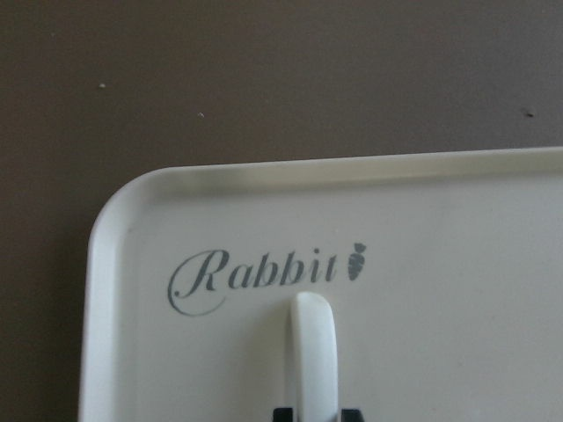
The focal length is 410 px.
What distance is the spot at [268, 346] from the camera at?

6.6 inches.

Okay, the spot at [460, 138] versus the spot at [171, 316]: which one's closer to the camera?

The spot at [171, 316].

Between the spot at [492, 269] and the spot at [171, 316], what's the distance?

5.6 inches.

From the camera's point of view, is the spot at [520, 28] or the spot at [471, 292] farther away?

The spot at [520, 28].

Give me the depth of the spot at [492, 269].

7.3 inches.

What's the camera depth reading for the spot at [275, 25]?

8.8 inches.

